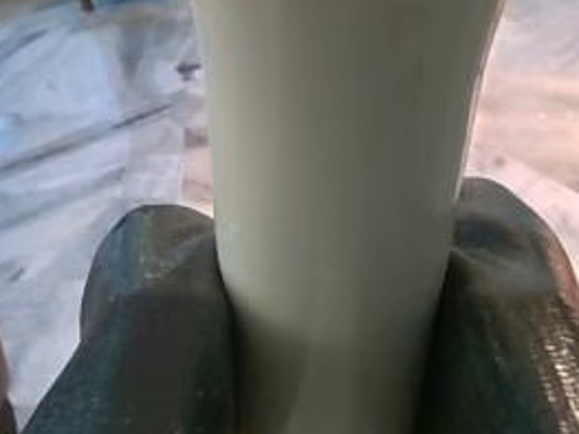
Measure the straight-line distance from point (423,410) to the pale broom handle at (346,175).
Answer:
About 3.0 cm.
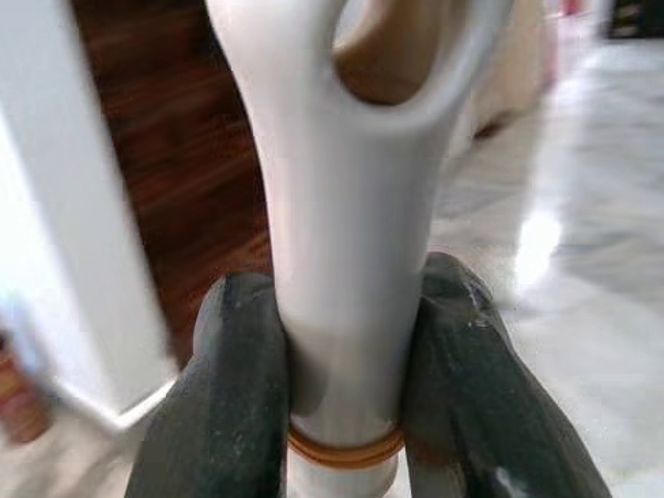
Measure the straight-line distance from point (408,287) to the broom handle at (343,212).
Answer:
About 1.7 cm.
